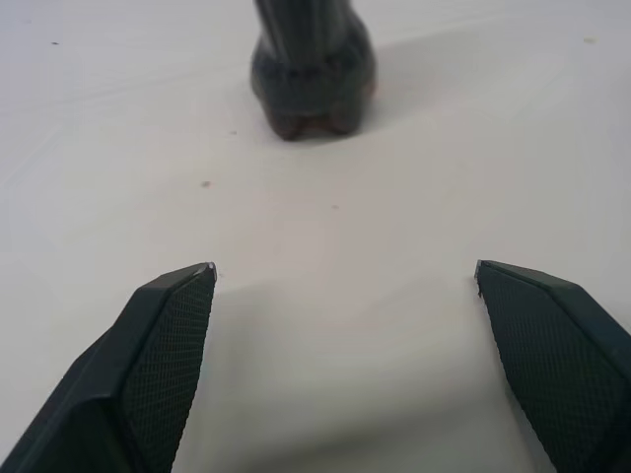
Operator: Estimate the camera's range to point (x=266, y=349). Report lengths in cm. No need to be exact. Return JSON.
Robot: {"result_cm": 9}
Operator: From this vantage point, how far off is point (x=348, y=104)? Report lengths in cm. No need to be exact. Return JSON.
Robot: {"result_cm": 15}
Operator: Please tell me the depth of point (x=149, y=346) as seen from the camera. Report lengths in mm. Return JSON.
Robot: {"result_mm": 63}
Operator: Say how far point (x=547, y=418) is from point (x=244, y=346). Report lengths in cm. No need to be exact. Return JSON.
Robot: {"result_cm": 6}
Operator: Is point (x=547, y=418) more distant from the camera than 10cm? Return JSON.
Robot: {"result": false}
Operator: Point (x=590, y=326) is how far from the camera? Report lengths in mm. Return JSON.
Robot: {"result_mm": 65}
